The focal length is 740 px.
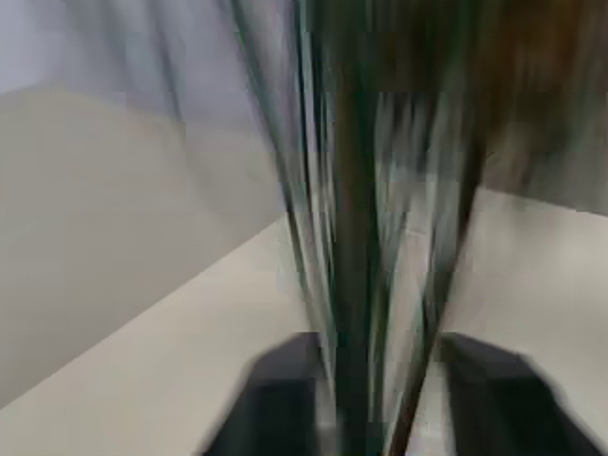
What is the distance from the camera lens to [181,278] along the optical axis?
0.411 meters

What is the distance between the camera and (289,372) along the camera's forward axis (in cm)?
8.6

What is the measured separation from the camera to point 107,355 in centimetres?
32.4

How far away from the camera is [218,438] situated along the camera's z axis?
7.6cm

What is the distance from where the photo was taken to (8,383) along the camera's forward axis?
29.8 centimetres

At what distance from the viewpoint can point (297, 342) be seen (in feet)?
0.306

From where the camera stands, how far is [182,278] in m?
0.412

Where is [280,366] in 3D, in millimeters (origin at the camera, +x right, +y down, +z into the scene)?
(-3, 17, 87)

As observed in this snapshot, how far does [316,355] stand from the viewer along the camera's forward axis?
8.9 cm

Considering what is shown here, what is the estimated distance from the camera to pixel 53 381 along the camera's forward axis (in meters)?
0.300
